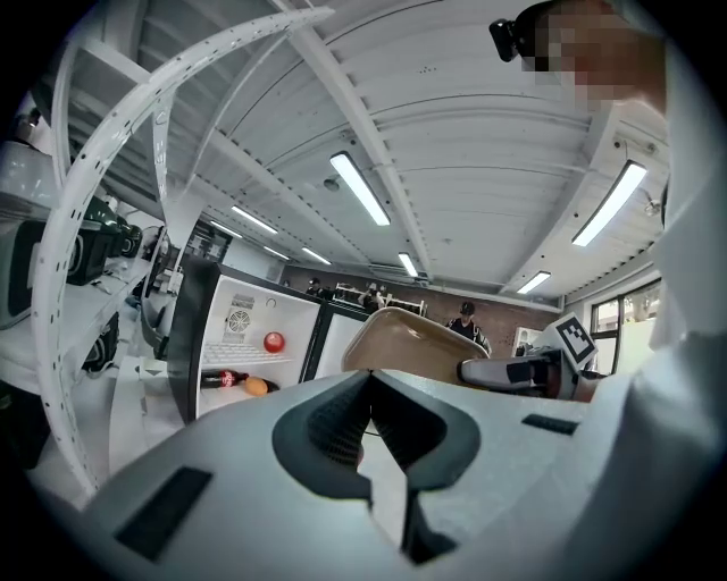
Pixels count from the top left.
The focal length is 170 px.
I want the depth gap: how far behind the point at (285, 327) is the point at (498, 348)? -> 3.11 metres
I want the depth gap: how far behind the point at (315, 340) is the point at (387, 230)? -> 2.62 metres
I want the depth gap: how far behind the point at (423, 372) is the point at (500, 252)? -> 2.38 metres
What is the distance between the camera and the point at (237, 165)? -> 1.92 metres
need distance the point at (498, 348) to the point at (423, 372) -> 5.25 metres
